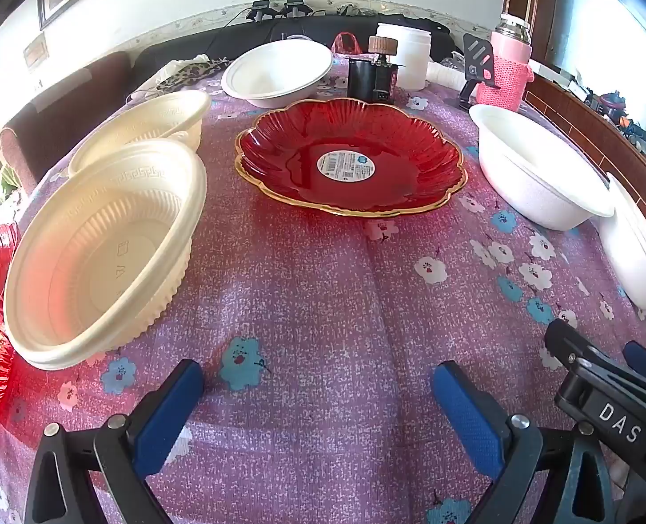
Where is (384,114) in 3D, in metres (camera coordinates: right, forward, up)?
(0.055, 0.215, 0.133)

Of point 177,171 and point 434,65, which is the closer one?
point 177,171

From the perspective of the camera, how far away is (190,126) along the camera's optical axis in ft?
0.560

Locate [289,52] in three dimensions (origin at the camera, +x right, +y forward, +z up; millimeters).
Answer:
(-42, 277, 276)

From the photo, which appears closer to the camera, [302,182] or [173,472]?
[173,472]

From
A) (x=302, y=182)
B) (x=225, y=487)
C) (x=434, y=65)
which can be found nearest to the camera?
(x=225, y=487)

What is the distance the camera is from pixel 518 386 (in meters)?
0.100

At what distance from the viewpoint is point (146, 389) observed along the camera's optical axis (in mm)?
98

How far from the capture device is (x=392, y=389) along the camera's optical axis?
10.3 centimetres

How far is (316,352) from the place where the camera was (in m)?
0.113

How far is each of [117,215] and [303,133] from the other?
0.163 meters

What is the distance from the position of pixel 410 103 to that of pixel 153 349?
35.6 cm

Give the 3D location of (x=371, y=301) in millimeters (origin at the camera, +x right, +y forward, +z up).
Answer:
(23, 129, -19)

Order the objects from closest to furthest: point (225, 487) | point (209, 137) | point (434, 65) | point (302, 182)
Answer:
point (225, 487) → point (302, 182) → point (209, 137) → point (434, 65)

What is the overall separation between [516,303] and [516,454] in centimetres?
10.7

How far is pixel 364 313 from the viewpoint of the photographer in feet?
0.410

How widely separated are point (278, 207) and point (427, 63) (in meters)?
0.371

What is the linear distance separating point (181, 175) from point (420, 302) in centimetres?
13.7

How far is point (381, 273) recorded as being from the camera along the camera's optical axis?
0.455 feet

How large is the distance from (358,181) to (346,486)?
180mm

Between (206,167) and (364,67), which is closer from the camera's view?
(206,167)

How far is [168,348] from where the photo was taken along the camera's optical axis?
0.111 metres

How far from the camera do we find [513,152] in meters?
0.137
